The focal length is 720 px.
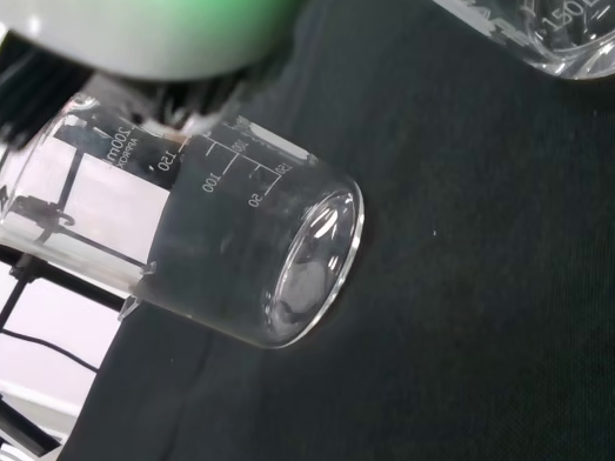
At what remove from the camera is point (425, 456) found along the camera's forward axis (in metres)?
0.140

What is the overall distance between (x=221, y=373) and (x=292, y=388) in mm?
68

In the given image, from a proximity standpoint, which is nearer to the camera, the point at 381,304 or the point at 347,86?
the point at 381,304

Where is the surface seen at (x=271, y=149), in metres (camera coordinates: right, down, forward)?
(-0.011, -0.025, 0.223)

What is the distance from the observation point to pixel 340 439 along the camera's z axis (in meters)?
0.172

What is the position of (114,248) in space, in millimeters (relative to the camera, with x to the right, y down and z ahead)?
(-54, 5, 201)

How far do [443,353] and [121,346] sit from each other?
358mm

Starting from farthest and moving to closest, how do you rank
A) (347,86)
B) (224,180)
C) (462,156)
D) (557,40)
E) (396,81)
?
(347,86) → (396,81) → (224,180) → (462,156) → (557,40)

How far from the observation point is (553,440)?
114mm

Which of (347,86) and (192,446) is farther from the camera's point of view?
(347,86)

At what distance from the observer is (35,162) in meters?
0.182

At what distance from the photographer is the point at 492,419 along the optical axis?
5.05 inches

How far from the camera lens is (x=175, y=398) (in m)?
0.309

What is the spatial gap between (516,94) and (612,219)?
55 mm

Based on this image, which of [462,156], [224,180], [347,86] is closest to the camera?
[462,156]

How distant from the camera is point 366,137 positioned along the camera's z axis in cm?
24.7

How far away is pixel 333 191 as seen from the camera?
0.229m

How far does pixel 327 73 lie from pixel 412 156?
0.132m

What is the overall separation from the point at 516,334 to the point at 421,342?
1.19 inches

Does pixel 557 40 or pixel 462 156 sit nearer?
pixel 557 40

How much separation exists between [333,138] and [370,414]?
0.137 metres

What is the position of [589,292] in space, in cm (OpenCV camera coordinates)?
(4.7, 1.0, 12.0)

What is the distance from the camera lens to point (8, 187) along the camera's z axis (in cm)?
18.3
